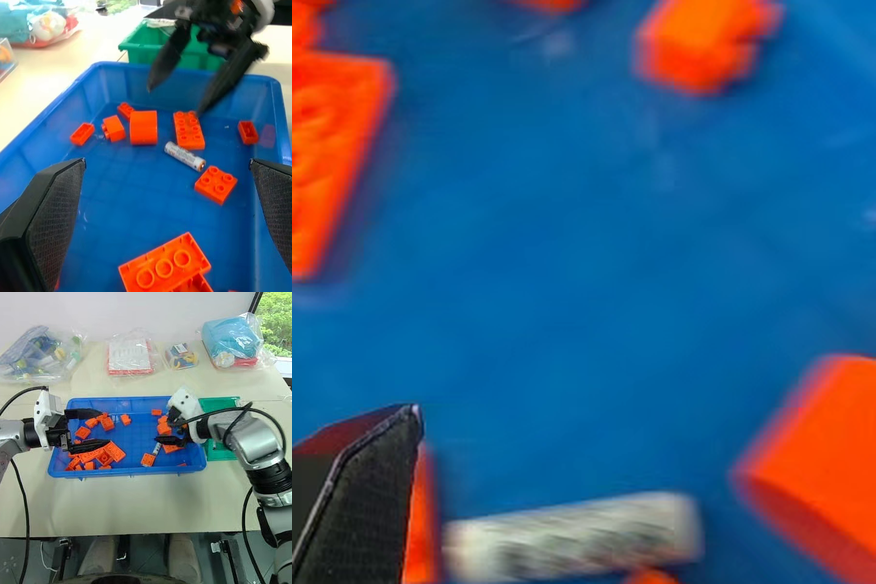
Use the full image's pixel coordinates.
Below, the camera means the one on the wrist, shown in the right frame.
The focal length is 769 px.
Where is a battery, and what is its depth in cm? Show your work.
Position in the image: (570, 536)
Edges: (445, 559), (702, 522)
Size in the image = sqrt((702 - 445)**2 + (559 - 522)**2) = 260 px
Real size ~ 5.0 cm
Distance = focal length * real size / size in the image = 769 * 5.0 / 260 = 14.8 cm
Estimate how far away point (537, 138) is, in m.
0.195
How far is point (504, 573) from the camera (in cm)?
14.1
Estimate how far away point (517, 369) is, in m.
0.169
